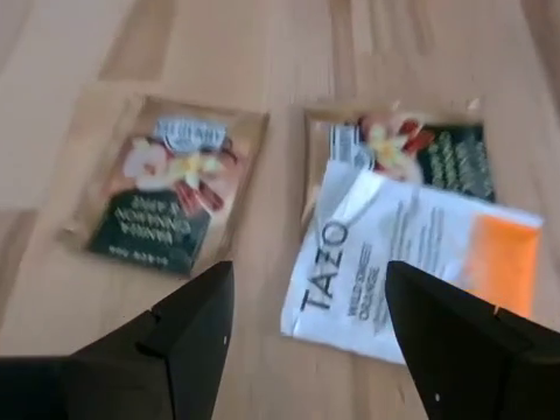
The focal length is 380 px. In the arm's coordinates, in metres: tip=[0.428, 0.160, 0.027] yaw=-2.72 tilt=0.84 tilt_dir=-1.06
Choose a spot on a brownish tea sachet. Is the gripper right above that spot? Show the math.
Brownish tea sachet: at (163, 193)
Going straight down, the gripper lands at: (318, 295)
Error right in the image ≈ -0.059 m
Error up in the image ≈ 0.041 m
Image right, in the arm's axes = (cos(yaw), sin(yaw)) = (cos(-2.72), sin(-2.72)) = (-0.912, -0.409)
Image up, in the arm's axes = (-sin(yaw), cos(yaw)) = (0.409, -0.912)
Move = error right * image right + error up * image up = -0.059 * (-0.912, -0.409) + 0.041 * (0.409, -0.912) = (0.071, -0.013) m
Goal = tip + move = (0.428, 0.160) + (0.071, -0.013) = (0.499, 0.147) m
Distance to move = sqrt(0.071^2 + (-0.013)^2) = 0.072 m
Lined up (within 0.02 m)? 0.072 >= 0.02, so no
